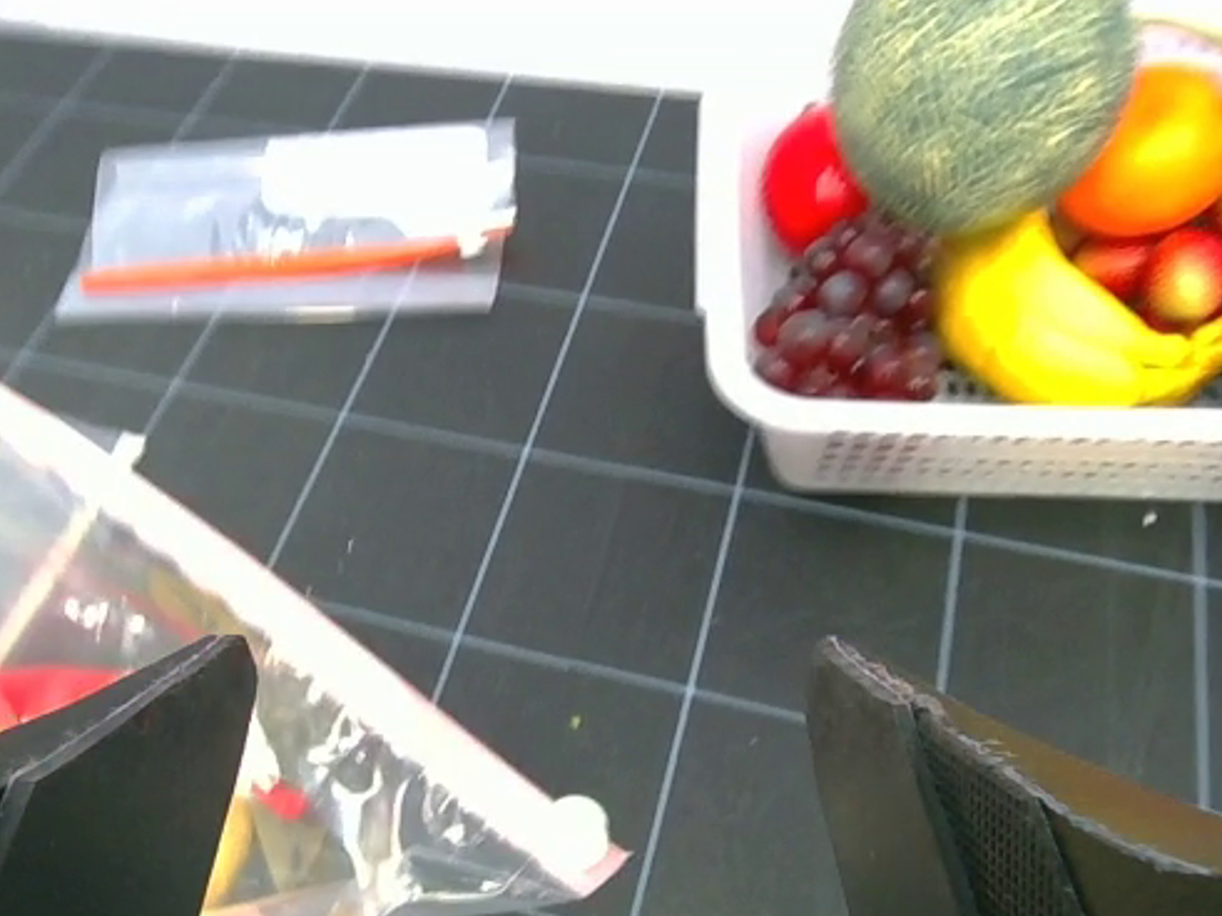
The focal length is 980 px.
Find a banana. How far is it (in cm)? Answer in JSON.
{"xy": [1039, 332], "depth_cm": 42.5}
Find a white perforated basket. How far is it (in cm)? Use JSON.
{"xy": [989, 449], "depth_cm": 39.8}
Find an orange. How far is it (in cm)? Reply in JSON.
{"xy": [1166, 163], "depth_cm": 41.7}
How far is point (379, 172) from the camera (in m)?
0.58
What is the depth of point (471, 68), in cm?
66.2
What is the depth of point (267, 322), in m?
0.56
